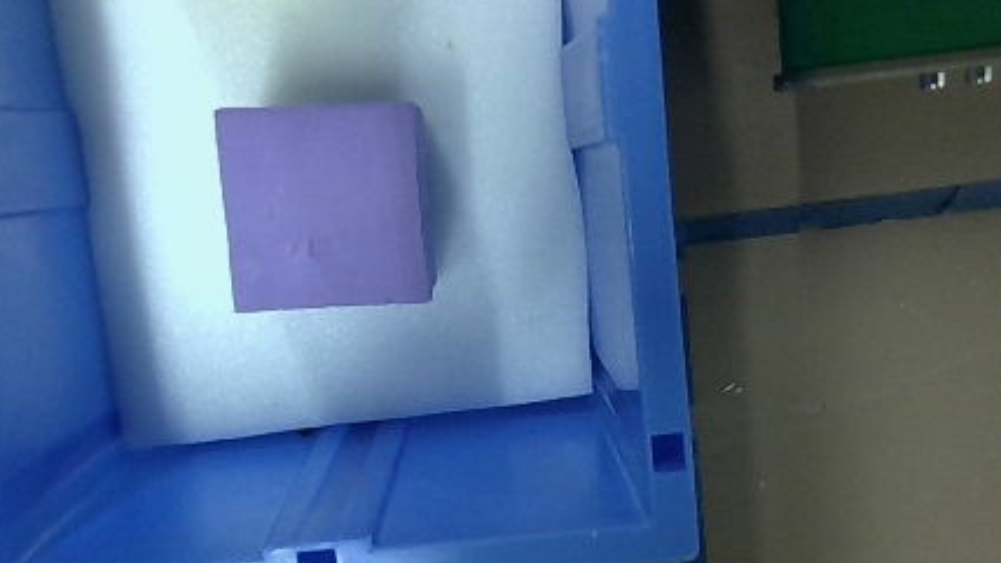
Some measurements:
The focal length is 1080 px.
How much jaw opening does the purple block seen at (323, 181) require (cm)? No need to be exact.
6 cm

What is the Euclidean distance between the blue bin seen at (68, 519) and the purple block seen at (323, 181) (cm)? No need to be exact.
13 cm

